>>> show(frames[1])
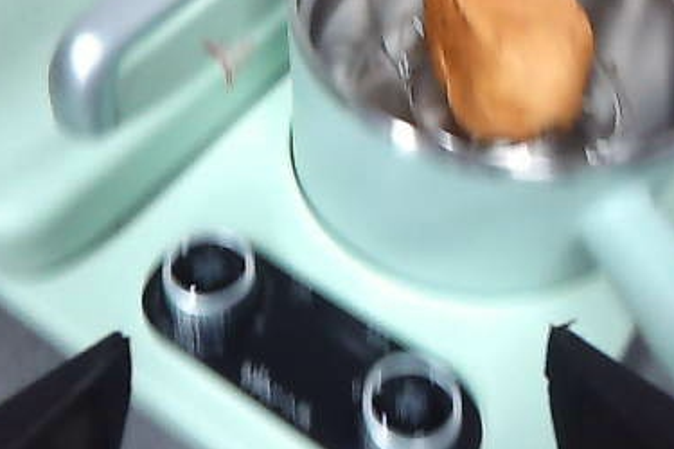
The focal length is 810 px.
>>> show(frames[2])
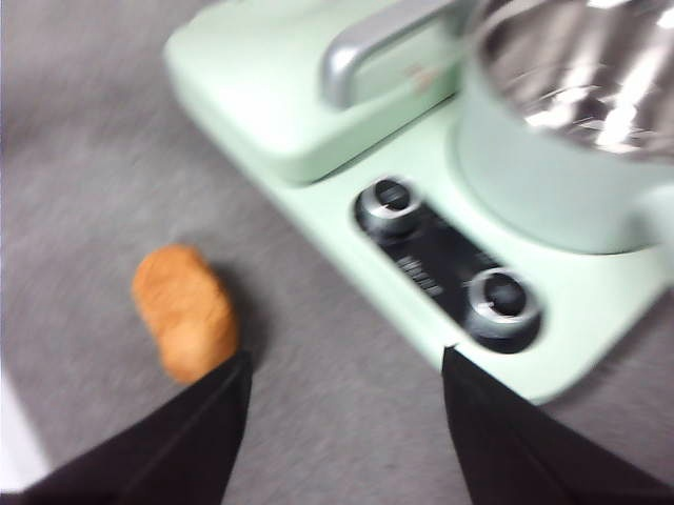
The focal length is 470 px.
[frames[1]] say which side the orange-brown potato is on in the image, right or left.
right
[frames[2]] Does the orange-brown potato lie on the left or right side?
left
